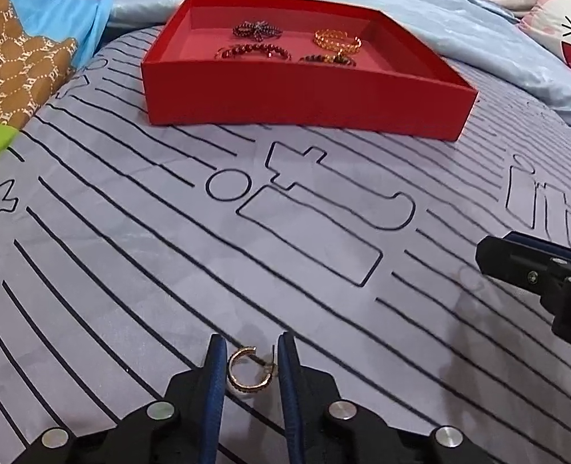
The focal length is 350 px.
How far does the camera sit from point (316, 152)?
22.4 cm

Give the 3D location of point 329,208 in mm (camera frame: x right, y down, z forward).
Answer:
(24, -13, 193)

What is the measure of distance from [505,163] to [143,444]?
1.040 feet

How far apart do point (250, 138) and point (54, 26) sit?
320 mm

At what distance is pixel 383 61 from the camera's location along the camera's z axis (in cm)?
36.4

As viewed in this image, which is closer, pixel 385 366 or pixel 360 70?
pixel 385 366

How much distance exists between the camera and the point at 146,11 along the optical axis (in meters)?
0.360

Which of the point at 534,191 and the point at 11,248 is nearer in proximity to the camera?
the point at 11,248

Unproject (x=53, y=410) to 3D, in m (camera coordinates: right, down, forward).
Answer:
(-0.091, 0.070, 0.103)

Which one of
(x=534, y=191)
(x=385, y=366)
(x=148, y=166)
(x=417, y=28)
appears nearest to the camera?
(x=385, y=366)

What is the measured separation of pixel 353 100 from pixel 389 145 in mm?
42

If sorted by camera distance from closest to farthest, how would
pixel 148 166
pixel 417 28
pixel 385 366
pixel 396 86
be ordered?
pixel 385 366 → pixel 148 166 → pixel 396 86 → pixel 417 28

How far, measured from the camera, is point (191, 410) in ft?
0.234

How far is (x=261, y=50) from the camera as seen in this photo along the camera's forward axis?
0.330 meters

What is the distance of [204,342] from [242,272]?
0.124 ft

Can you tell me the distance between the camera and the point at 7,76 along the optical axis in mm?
248

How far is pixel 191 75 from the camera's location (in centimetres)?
20.0

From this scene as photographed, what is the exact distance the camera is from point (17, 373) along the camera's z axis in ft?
0.355

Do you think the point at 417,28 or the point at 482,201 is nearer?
the point at 482,201

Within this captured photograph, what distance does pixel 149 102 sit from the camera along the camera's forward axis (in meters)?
0.211

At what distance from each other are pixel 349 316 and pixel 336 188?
3.19 inches

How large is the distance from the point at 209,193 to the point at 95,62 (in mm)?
248

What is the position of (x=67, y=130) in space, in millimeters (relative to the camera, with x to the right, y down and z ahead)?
(-158, -78, 215)
